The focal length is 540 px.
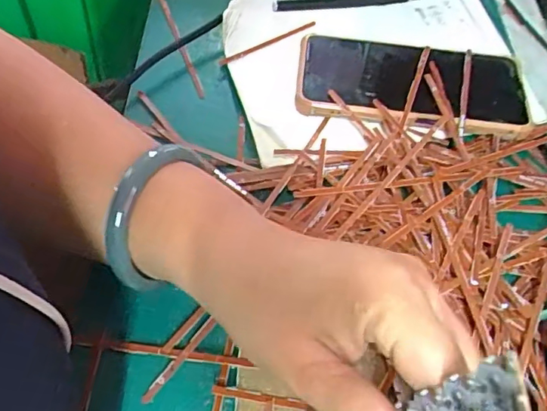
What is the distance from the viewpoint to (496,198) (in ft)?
1.10

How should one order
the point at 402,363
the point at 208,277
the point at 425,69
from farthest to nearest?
the point at 425,69 > the point at 208,277 > the point at 402,363

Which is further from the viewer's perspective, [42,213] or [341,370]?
[42,213]

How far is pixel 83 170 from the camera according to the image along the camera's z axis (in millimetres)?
243

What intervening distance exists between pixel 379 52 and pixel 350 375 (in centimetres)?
26.9

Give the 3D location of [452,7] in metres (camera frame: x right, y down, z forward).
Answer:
(0.149, -0.165, 0.447)

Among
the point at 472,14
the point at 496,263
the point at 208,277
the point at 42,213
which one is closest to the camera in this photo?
the point at 208,277

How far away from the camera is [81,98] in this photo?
271 mm

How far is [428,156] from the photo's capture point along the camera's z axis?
1.121 feet

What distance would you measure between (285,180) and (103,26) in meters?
0.62

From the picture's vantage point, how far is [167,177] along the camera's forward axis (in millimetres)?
239

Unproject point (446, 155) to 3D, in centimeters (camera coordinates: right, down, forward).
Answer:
(11.1, -3.2, 34.6)

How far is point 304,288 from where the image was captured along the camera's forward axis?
0.19 m

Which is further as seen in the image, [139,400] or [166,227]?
[139,400]

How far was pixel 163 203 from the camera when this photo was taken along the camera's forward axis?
0.764 ft

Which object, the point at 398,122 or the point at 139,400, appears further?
the point at 398,122

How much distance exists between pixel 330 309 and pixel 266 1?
0.30 meters

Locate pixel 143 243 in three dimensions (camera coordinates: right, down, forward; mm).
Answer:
(-57, 17, 236)

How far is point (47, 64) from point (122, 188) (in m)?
0.09

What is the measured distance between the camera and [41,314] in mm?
178

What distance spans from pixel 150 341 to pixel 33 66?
15.3cm

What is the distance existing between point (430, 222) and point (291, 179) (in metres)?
0.09

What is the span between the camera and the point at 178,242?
229 millimetres
